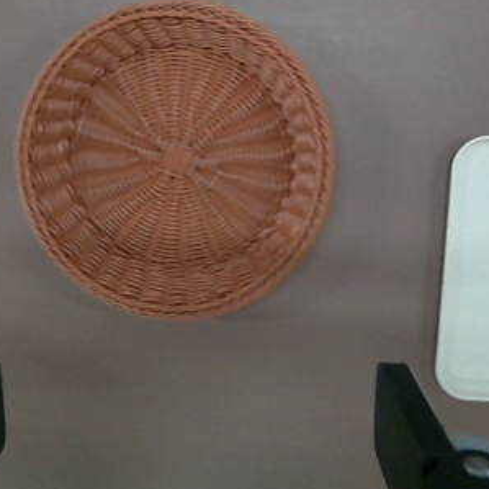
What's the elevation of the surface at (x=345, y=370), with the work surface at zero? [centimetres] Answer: 0.0 cm
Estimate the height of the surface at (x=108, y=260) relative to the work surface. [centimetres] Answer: 2.6 cm
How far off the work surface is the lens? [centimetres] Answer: 62.6 cm
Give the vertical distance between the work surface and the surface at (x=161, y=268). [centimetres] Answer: 1.9 cm
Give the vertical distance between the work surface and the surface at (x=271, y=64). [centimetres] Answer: 4.3 cm
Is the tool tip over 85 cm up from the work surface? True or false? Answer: false
